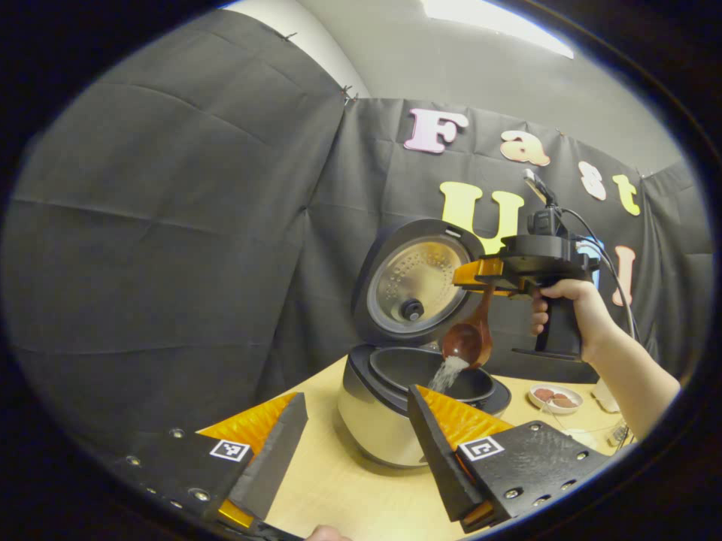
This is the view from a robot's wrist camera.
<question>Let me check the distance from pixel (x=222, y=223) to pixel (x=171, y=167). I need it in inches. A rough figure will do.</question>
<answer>11 inches</answer>
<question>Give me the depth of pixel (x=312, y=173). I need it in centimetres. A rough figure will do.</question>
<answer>100 centimetres</answer>
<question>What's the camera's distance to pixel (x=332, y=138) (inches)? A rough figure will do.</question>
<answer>44 inches</answer>
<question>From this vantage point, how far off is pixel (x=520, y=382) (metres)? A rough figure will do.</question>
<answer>0.70 metres</answer>
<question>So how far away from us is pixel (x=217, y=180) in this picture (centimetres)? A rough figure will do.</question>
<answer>60 centimetres</answer>
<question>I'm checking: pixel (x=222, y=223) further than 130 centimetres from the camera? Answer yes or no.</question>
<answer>no</answer>
